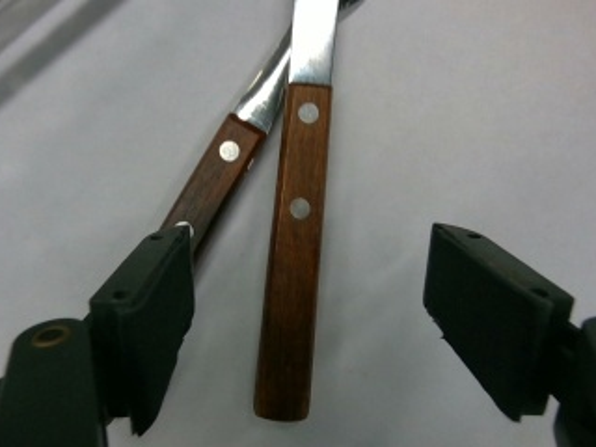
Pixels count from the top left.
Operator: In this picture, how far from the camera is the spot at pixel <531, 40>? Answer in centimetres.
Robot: Approx. 13.3 centimetres.
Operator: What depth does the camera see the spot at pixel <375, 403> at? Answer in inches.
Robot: Approx. 4.9 inches.
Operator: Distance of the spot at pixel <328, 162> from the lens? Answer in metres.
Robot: Approx. 0.127 metres.
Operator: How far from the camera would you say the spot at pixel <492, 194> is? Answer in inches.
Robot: Approx. 5.1 inches.
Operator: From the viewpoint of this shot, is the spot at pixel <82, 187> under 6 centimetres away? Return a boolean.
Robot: False
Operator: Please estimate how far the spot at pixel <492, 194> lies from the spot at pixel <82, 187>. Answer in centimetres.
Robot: Approx. 12.8 centimetres.
